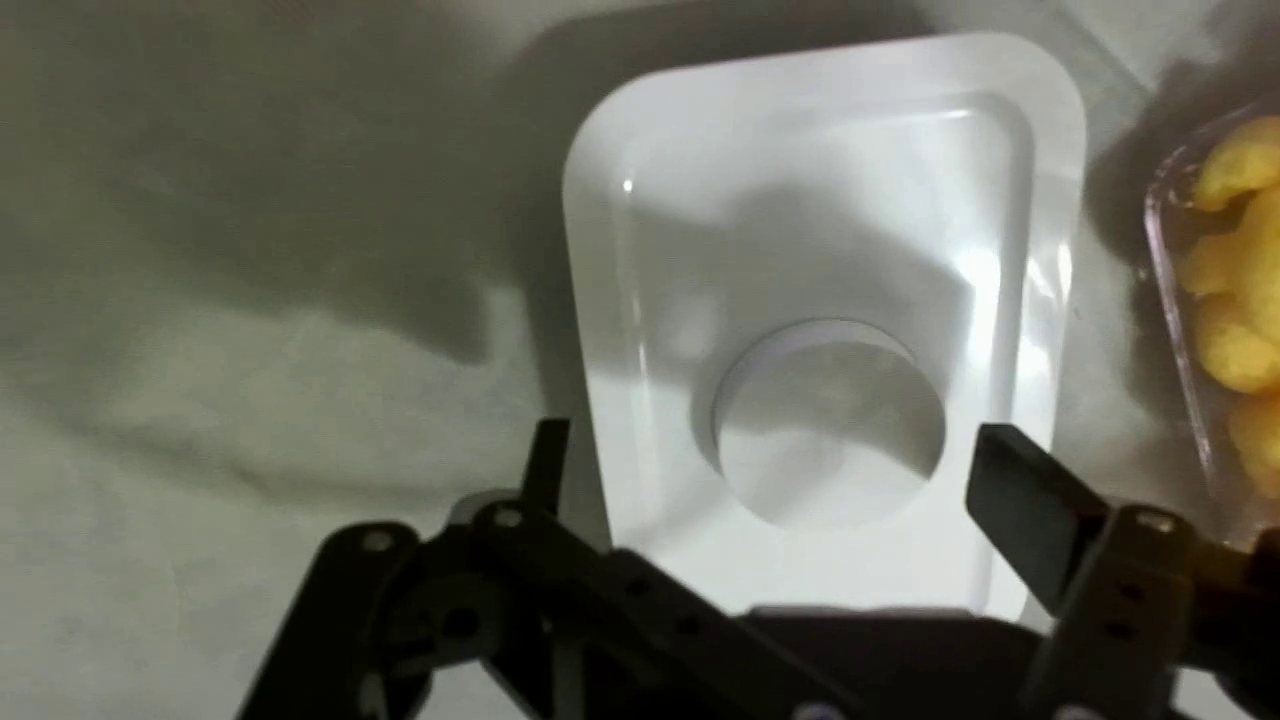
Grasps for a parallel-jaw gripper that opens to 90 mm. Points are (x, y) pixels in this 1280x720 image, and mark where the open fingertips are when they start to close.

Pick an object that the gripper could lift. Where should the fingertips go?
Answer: [[682, 485], [983, 371]]

